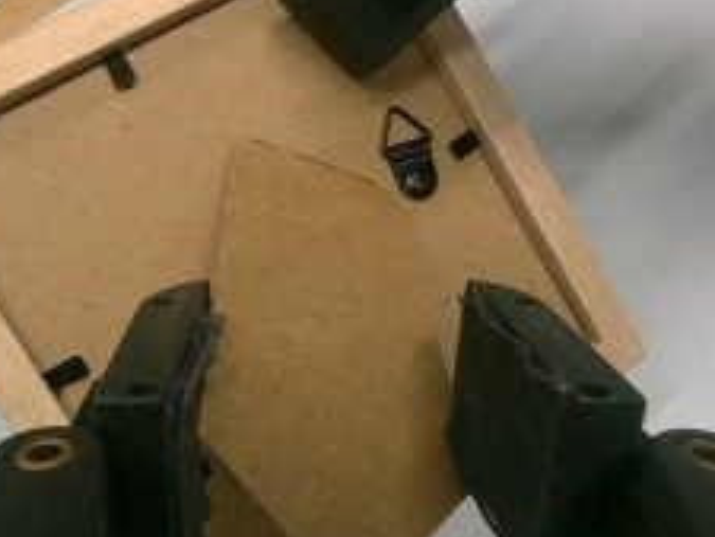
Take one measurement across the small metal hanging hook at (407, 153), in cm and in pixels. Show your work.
Real size ~ 1.9 cm
Edge pixels: (400, 110), (416, 198)
Size in pixels = sqrt((416 - 400)**2 + (198 - 110)**2) = 89 px
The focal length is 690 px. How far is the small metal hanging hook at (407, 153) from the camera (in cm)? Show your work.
Depth = focal length * real size / size in pixels = 690 * 1.9 / 89 = 14.7 cm
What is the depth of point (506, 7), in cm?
26.3
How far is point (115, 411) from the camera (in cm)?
7.0
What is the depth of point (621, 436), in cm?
7.0
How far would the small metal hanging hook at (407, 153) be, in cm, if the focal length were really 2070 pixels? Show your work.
Depth = focal length * real size / size in pixels = 2070 * 1.9 / 89 = 44.2 cm
